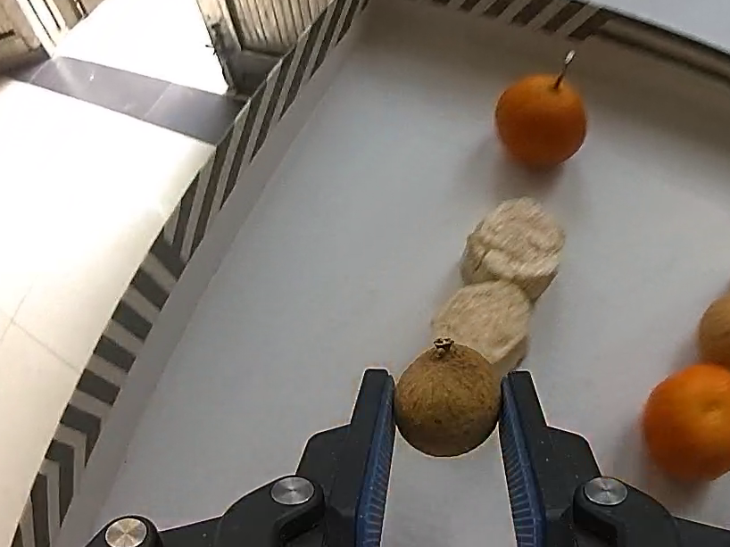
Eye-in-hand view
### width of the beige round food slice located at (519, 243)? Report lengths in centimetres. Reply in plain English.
Around 2.7 centimetres across.

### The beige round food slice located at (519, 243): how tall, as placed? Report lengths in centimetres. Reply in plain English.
I'd say 1.7 centimetres.

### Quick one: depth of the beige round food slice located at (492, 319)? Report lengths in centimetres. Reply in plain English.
14.9 centimetres from the camera.

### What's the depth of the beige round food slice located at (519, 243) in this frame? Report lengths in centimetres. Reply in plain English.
Roughly 16.3 centimetres.

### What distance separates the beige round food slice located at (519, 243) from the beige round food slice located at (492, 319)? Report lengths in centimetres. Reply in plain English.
About 2.7 centimetres, straight-line.

